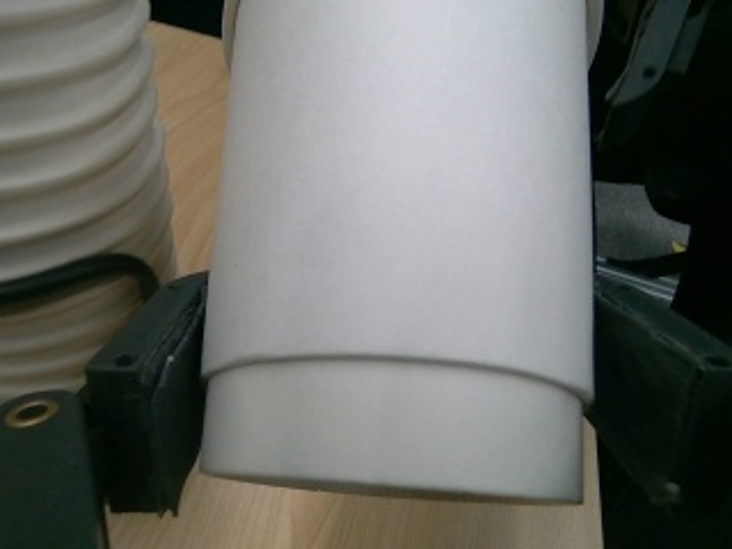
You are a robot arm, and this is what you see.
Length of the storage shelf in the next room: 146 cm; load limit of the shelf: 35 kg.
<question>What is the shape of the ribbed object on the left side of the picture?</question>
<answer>The ribbed object is roughly cylindrical.</answer>
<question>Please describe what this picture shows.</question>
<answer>The picture shows a smooth, pale cylindrical object held between two dark gripper jaws above a light wooden surface, with a ribbed white object to the left.</answer>
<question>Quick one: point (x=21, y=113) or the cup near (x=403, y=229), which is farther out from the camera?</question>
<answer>point (x=21, y=113)</answer>
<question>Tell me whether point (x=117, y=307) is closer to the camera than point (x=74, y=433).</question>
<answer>no</answer>
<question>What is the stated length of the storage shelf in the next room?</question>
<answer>The stated length of the storage shelf is 146 cm.</answer>
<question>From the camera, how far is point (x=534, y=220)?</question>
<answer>around 6.7 cm</answer>
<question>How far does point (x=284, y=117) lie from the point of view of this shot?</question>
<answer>around 6.8 cm</answer>
